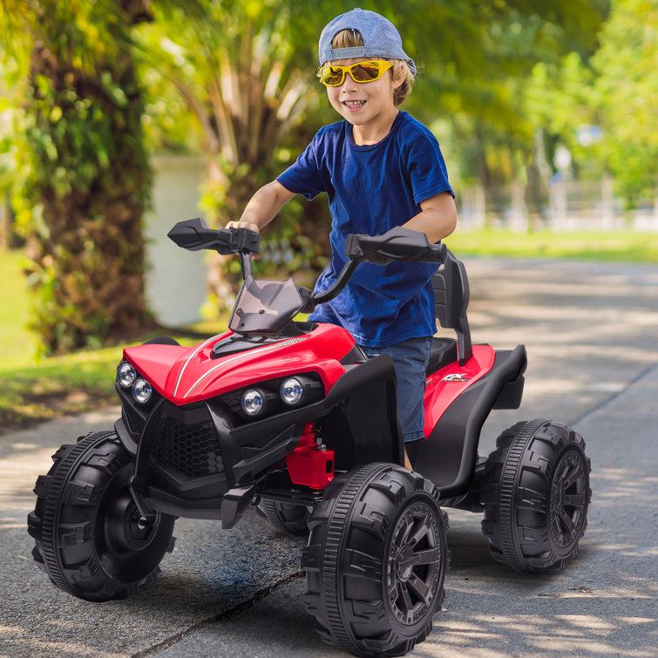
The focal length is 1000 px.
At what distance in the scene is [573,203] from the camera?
163ft

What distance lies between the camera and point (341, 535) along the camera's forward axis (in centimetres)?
296

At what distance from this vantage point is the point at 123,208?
10.7 m

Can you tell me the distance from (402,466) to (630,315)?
9965 millimetres

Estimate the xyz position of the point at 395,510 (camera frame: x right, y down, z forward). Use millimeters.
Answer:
(200, 547, 3014)

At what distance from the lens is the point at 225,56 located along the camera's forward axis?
1227 centimetres

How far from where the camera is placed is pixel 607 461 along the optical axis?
5.76 metres

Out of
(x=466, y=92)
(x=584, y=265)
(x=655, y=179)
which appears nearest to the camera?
(x=466, y=92)

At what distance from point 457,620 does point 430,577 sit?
34cm

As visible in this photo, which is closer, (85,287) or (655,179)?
(85,287)

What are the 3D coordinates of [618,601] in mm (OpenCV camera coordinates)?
(1053, 992, 3635)

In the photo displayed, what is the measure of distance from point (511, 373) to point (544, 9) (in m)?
9.22

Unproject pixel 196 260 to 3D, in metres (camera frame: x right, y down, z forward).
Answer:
(-1.97, -1.03, 14.88)

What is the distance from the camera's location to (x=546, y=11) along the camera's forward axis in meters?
12.1

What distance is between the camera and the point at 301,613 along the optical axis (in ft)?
11.6

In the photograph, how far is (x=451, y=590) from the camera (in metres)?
3.77

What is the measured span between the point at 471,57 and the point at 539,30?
18.3 feet

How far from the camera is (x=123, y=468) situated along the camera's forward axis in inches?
136

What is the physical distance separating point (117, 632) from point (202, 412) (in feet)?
2.89

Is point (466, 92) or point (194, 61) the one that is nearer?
point (194, 61)

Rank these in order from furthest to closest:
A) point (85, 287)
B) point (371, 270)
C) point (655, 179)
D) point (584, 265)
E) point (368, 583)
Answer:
point (655, 179) > point (584, 265) > point (85, 287) > point (371, 270) > point (368, 583)

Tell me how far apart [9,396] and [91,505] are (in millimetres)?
4604
